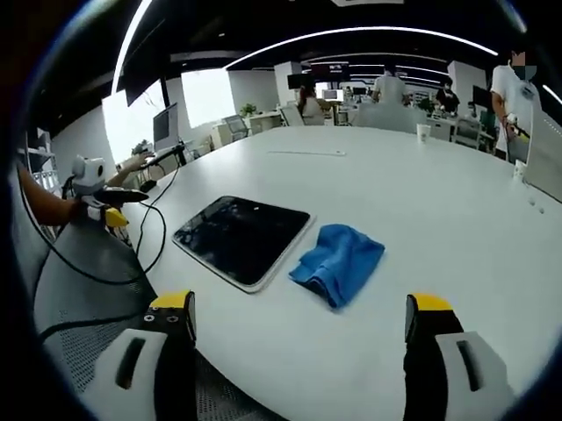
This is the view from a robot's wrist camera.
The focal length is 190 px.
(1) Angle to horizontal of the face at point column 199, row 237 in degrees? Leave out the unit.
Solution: 1
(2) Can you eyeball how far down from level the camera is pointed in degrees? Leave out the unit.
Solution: 32
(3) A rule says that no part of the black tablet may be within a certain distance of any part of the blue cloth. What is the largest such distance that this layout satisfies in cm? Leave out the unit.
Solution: 2.4
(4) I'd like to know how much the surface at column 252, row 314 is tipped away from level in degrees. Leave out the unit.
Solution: 0
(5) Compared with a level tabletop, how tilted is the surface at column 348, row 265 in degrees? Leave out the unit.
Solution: 40
